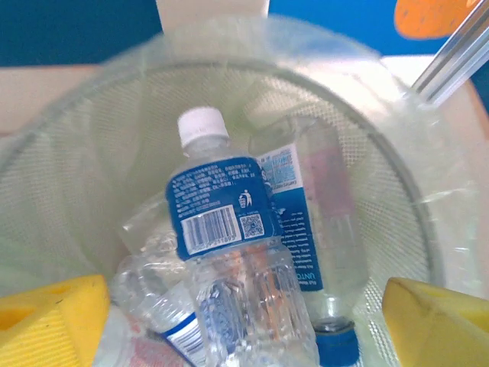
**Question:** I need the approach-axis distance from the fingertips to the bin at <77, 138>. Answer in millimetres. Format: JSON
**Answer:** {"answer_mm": 120}

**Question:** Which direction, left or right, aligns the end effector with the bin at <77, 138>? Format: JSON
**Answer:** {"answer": "left"}

